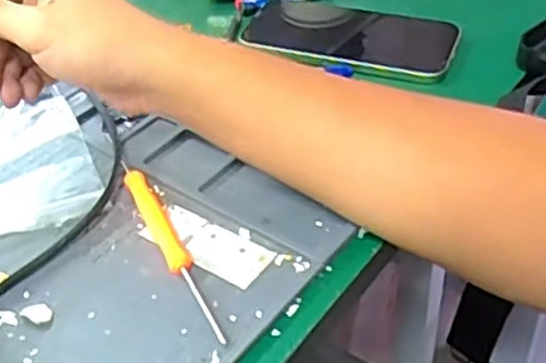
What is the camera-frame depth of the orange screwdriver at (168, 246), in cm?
37.6
